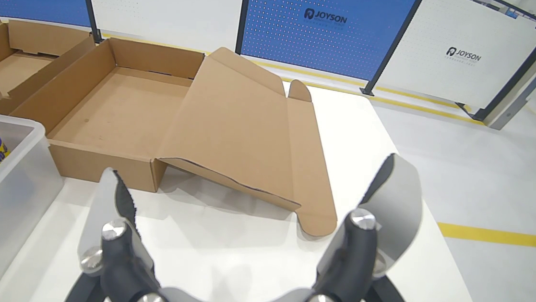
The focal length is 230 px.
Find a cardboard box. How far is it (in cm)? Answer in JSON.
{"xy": [133, 108], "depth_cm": 43.1}
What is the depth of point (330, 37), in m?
2.189
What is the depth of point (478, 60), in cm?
210.0
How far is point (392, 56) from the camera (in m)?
2.224
